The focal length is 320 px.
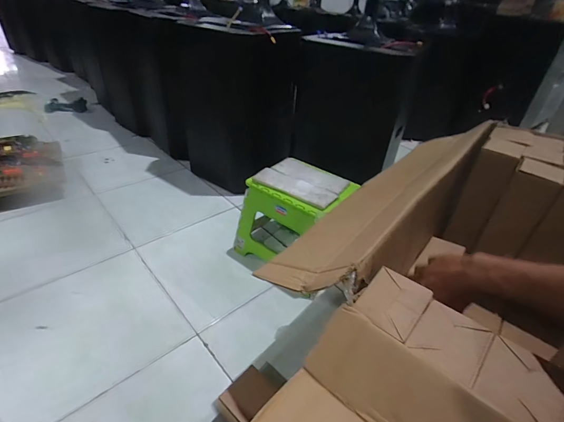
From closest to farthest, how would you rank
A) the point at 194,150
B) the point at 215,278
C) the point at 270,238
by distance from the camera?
the point at 215,278
the point at 270,238
the point at 194,150

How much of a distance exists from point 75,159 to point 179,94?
571 millimetres

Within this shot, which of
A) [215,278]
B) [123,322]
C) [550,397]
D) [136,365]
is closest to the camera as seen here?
[550,397]

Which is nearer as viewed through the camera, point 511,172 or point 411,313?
point 411,313

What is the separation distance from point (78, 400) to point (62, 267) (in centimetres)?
40.6

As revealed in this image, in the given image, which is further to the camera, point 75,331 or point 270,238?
point 270,238

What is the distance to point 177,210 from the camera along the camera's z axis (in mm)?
1150

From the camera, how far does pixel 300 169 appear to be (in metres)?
0.946

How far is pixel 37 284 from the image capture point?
0.864 m

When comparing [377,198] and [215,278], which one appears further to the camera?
[215,278]

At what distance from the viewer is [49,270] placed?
0.901 m

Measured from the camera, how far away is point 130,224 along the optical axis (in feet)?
3.507

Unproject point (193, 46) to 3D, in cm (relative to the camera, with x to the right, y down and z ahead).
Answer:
(-31.8, -59.5, 113.8)

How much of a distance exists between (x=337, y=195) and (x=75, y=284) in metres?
0.761

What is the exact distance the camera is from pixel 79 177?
1.273 m

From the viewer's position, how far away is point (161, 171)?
1.369 m

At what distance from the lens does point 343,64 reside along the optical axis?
1.170m

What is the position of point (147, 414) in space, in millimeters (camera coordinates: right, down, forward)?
(-270, 411, 637)

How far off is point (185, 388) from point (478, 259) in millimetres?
626

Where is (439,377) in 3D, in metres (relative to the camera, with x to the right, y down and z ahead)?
(0.166, 0.176, 0.333)

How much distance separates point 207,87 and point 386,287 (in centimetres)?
104.2

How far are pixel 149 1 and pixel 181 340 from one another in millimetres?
1516

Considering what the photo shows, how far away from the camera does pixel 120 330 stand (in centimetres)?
79.1
